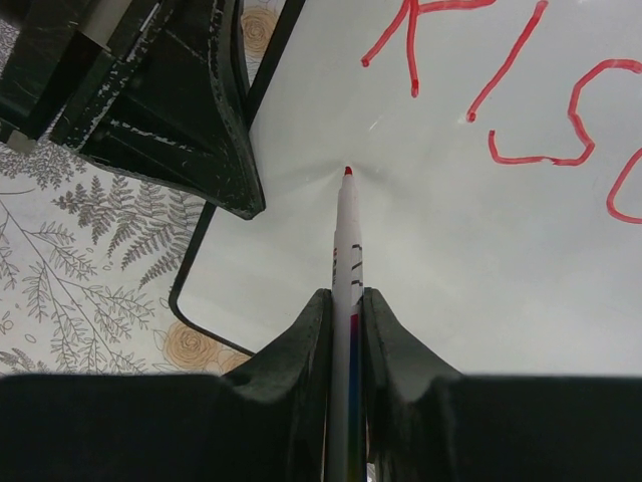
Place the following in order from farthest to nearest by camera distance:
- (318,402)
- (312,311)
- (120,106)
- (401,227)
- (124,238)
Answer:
(124,238) > (401,227) > (120,106) > (312,311) > (318,402)

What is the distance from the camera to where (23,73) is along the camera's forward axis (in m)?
0.128

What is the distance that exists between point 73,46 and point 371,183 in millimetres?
112

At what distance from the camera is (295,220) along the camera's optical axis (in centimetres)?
21.0

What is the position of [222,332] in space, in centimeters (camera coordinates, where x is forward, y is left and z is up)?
(29.5, 6.6, -6.2)

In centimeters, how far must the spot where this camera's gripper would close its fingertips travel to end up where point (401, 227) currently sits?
6.1

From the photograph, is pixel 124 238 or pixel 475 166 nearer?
pixel 475 166

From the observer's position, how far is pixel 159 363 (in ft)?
1.050

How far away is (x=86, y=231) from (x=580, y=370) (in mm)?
328

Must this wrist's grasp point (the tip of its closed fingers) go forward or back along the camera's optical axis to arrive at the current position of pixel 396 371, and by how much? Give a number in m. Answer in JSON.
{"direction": "back", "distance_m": 0.070}

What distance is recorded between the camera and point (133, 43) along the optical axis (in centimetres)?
12.9

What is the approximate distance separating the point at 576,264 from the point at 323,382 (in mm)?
146

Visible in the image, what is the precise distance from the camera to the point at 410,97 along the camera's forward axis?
15.4 cm

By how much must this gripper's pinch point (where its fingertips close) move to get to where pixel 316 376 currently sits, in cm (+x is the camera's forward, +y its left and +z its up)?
(-6.7, 1.0, -0.6)

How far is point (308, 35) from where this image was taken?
0.486 ft

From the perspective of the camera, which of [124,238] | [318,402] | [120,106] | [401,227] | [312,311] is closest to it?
[318,402]

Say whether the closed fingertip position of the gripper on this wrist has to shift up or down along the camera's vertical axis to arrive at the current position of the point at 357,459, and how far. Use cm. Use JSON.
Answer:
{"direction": "down", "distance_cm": 2.8}

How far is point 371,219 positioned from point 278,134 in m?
0.056

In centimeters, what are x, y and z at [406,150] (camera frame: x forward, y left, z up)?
(16.9, -3.4, 3.6)

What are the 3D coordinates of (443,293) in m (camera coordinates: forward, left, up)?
(0.218, -0.063, -0.027)

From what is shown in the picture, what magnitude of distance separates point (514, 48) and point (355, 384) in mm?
114

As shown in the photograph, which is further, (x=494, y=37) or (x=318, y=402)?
(x=494, y=37)

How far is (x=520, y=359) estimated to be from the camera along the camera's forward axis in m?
0.239

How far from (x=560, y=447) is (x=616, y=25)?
0.144 meters

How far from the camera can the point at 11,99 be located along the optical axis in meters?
0.133

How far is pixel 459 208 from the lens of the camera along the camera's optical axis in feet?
0.593

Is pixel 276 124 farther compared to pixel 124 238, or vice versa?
pixel 124 238
